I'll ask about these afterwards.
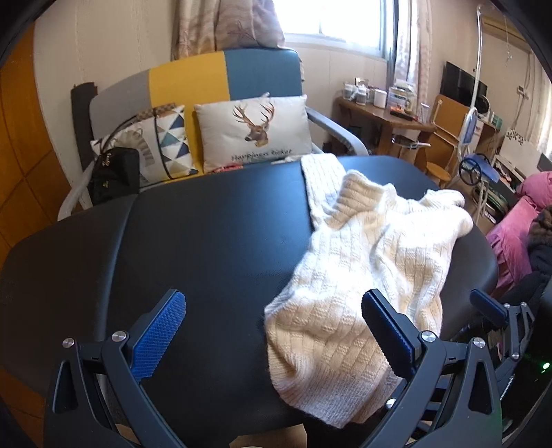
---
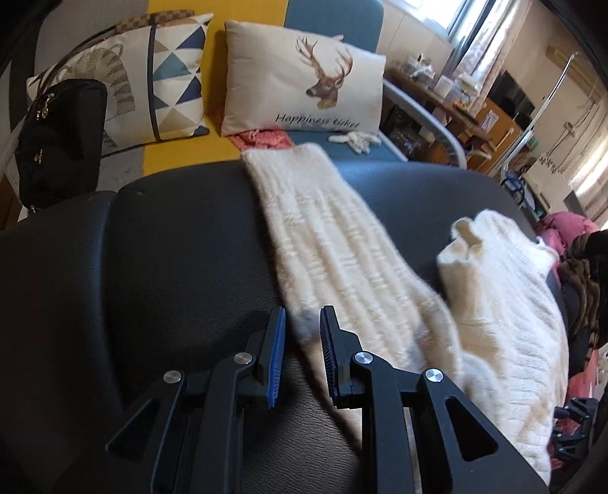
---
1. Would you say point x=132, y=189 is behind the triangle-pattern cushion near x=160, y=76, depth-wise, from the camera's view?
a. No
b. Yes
a.
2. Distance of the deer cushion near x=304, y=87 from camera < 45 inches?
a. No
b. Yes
b.
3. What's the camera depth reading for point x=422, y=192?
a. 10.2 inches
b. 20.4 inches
a.
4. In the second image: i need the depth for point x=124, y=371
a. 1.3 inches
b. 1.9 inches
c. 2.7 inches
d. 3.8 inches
d.
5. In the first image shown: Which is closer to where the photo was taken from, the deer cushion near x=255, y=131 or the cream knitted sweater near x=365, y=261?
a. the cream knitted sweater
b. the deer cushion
a.
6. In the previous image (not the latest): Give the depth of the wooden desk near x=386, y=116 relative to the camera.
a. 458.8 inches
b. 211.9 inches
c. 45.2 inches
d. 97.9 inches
c.
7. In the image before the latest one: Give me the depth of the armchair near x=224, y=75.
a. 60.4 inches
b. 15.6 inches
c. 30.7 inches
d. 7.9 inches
c.
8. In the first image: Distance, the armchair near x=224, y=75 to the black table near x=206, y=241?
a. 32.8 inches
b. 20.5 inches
a.
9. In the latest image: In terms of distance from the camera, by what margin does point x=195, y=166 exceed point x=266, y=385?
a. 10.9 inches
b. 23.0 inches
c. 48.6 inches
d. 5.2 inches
d.
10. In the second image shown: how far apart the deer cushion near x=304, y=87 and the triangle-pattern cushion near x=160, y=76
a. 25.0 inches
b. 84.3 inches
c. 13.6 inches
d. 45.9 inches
c.
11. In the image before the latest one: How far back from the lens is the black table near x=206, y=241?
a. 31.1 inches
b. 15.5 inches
b.
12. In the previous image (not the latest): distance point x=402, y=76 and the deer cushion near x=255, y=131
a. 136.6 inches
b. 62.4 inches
b.
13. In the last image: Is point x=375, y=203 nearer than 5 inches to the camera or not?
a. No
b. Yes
a.
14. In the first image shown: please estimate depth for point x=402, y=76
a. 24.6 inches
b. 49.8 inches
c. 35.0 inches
b.
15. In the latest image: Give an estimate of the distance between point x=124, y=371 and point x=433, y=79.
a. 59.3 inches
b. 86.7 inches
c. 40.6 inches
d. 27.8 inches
a.
